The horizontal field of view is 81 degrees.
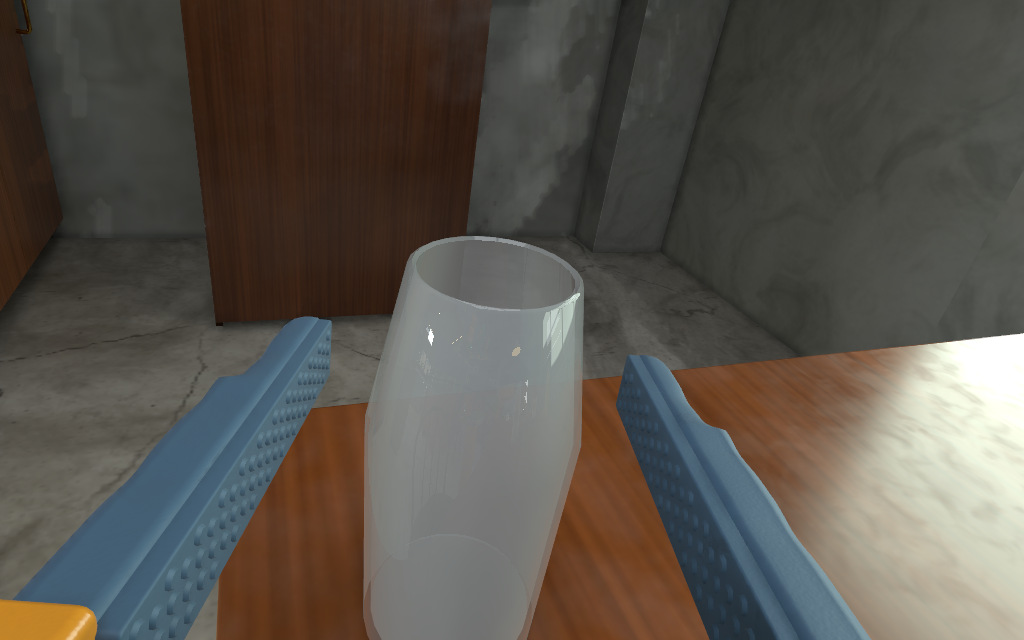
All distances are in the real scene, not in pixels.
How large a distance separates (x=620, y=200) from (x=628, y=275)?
1.131ft

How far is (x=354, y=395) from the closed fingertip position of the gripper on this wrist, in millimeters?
1483

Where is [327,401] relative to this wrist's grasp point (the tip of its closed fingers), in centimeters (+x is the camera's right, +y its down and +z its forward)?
(-46.6, 19.8, 137.7)

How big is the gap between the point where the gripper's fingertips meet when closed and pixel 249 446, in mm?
73

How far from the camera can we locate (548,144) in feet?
8.519

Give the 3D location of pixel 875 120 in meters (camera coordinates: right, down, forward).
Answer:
(1.107, -0.607, 1.825)

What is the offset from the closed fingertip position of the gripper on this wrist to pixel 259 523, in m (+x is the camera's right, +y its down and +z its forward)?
(-0.122, 0.093, 0.143)

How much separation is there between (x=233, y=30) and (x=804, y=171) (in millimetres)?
1802

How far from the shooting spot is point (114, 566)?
0.075 meters

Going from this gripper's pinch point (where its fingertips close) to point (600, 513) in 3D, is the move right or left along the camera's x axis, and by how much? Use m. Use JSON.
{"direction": "right", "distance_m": 0.061}

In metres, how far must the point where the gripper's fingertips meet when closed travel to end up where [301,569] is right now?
0.189

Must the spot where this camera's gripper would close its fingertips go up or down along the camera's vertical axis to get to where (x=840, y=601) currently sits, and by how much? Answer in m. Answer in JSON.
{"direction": "down", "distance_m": 0.029}

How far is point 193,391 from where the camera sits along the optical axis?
4.935ft

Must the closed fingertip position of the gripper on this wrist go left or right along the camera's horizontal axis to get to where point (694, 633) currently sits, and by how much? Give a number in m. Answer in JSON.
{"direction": "right", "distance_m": 0.098}

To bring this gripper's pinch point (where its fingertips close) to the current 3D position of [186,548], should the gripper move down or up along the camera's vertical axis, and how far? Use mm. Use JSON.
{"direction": "down", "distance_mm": 20}

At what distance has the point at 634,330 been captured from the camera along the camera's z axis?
6.974ft

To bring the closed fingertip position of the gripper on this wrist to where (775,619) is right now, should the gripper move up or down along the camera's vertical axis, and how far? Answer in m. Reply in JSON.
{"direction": "down", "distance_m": 0.030}

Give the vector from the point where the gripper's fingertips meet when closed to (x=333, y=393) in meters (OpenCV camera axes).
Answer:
(-0.460, 0.181, 1.409)

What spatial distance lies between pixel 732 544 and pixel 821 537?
315 millimetres

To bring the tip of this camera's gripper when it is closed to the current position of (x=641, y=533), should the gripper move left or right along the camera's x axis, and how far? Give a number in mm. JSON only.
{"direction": "right", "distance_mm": 83}
